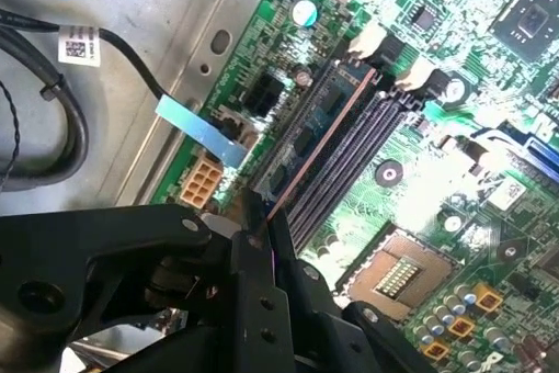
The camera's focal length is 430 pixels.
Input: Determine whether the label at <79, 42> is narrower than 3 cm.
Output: yep
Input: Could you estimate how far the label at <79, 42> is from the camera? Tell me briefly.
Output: From the viewpoint of this photo, the label at <79, 42> is 14.5 cm away.
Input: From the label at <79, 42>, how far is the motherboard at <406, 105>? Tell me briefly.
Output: Taking depth into account, the label at <79, 42> and the motherboard at <406, 105> are 11.5 cm apart.
